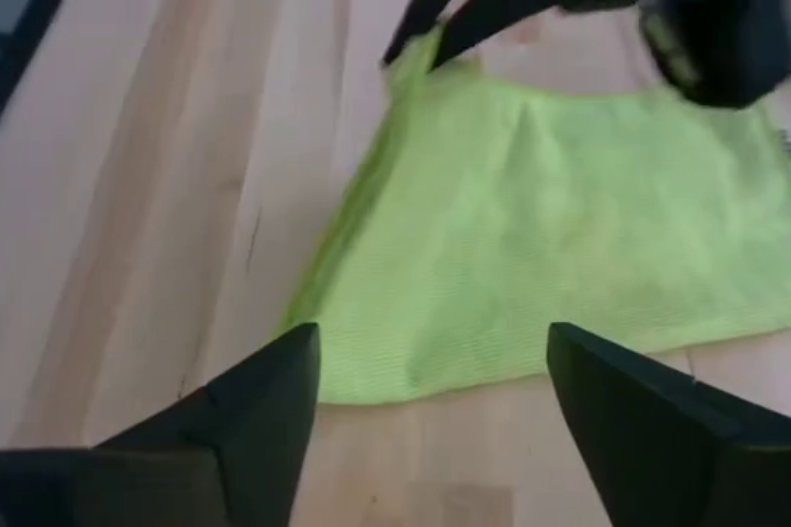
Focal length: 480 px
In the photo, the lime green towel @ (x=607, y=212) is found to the right of the gripper.
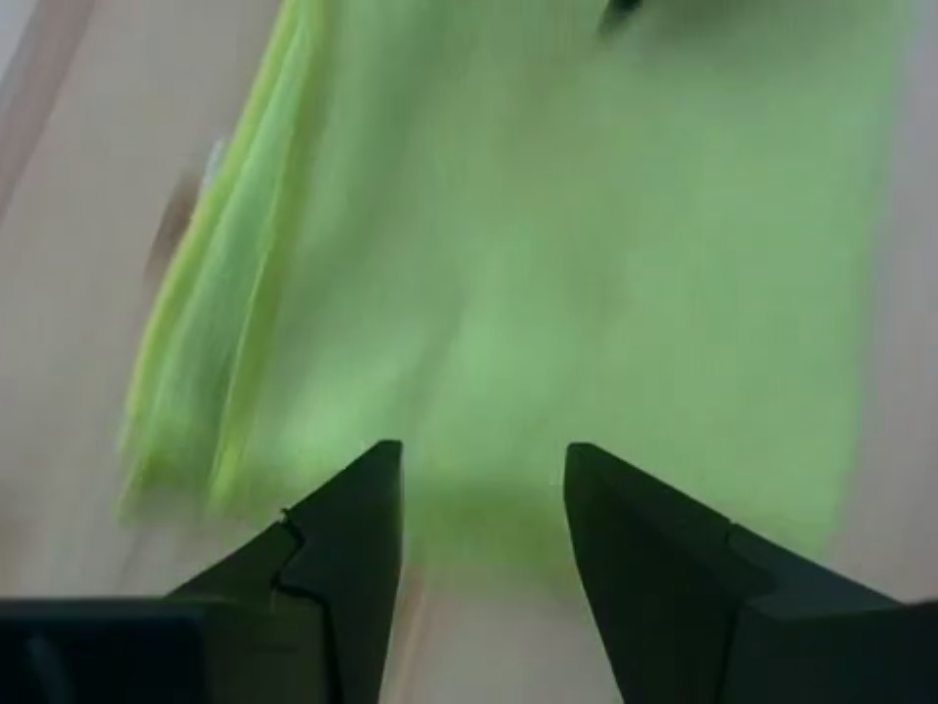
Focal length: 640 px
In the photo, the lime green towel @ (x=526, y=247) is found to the right of the gripper.
